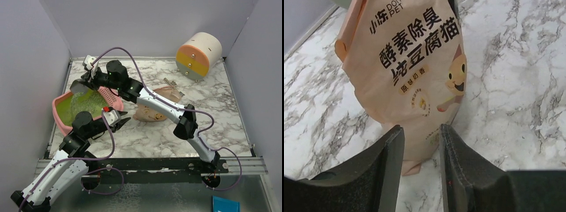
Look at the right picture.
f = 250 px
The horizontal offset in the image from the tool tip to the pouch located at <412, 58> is 1.7 centimeters left.
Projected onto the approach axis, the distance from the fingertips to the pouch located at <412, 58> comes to 15.0 centimeters.
